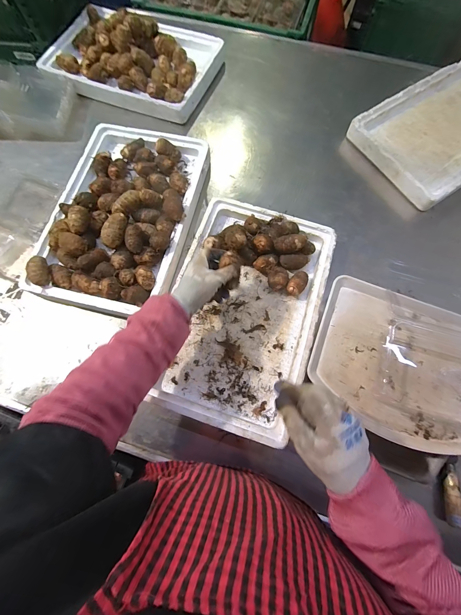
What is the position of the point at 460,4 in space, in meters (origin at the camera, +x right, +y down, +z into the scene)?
(1.194, -1.576, 1.390)

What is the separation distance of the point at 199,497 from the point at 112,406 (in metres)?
0.153

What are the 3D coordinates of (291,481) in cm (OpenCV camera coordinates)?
(11.5, 32.7, 50.2)

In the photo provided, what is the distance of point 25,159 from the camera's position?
77.4 cm

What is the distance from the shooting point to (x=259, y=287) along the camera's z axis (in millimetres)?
591

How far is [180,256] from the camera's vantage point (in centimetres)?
61.4

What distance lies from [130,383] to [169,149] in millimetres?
577

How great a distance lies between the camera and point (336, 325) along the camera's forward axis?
457mm

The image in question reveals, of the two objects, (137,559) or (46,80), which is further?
(46,80)

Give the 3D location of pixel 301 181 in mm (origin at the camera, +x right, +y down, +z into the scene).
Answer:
(185, -330, 700)

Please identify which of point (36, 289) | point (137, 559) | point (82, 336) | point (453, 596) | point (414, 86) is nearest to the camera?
point (137, 559)

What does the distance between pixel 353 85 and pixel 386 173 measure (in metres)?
0.356

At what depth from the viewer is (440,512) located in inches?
19.62

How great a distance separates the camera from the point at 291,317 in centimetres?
57.2

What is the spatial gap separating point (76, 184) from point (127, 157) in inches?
5.67

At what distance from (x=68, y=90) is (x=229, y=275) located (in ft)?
2.581

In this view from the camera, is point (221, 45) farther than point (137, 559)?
Yes

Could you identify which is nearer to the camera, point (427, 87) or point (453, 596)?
point (453, 596)

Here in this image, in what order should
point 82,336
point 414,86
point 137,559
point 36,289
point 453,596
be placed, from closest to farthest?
point 137,559 < point 453,596 < point 36,289 < point 82,336 < point 414,86

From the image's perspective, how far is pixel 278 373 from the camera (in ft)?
1.752

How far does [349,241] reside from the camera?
2.113ft

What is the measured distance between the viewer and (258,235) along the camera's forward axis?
1.851ft

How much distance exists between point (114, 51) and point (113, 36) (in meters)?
0.037
